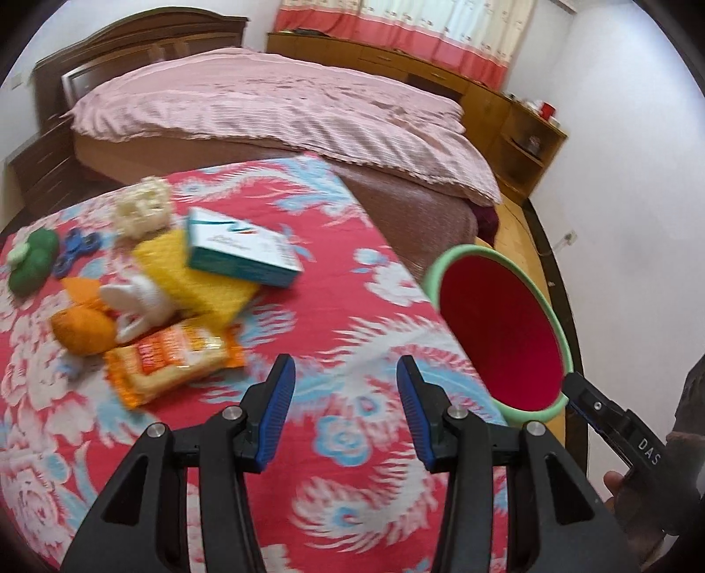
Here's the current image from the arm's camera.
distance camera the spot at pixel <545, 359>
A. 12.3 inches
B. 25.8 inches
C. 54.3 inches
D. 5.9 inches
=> A
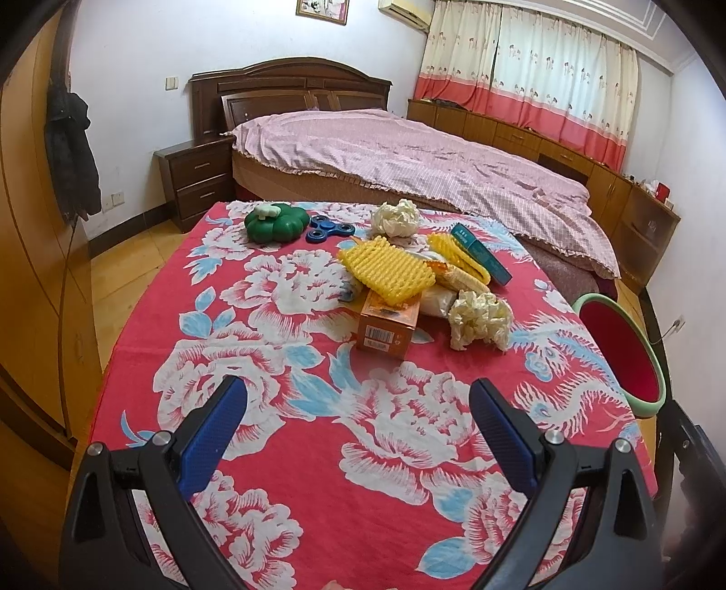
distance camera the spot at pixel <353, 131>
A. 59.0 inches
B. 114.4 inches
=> A
